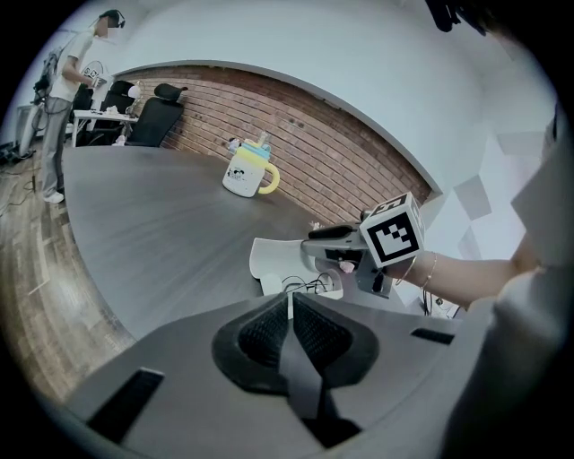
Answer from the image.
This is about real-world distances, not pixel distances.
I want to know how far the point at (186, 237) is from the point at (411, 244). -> 29 centimetres
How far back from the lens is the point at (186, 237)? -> 17 centimetres
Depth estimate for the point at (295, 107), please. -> 72 centimetres
